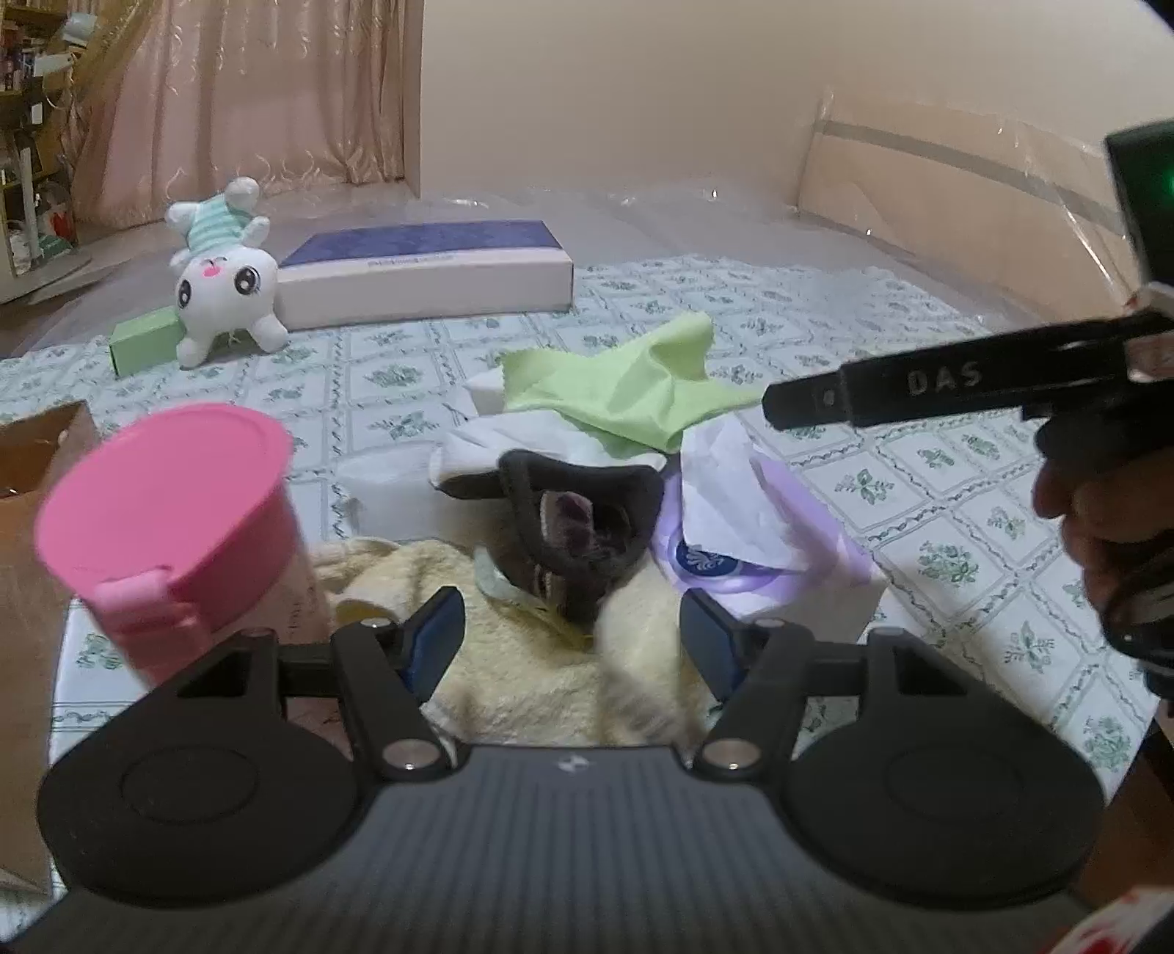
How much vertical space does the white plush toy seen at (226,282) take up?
6.2 inches
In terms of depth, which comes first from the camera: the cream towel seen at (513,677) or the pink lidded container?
The pink lidded container
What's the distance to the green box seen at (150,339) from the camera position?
18.1 inches
